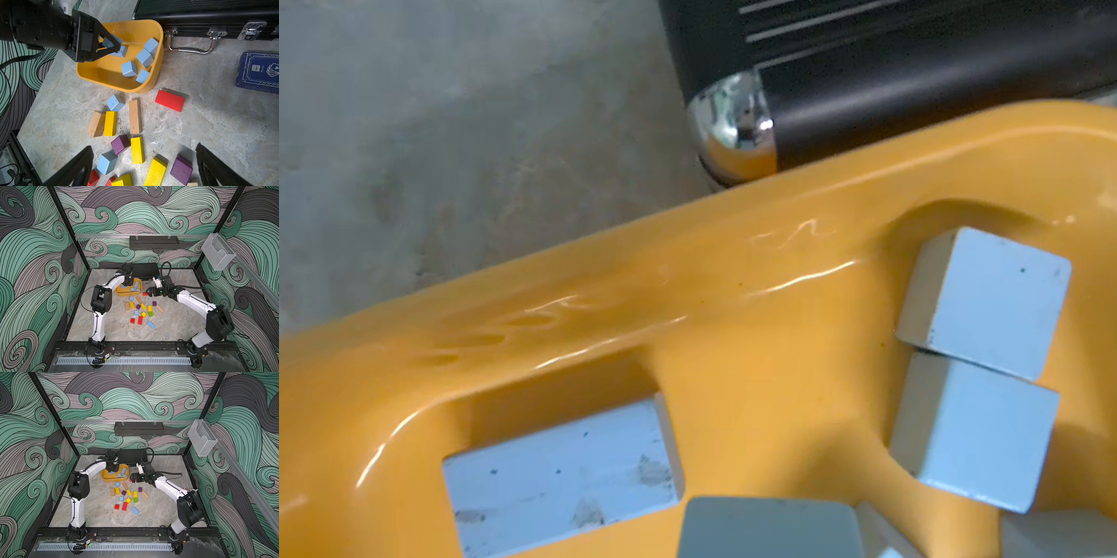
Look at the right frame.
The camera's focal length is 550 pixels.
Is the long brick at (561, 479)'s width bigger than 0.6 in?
Yes

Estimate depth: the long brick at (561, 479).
5.9 in

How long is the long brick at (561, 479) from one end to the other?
2.4 in

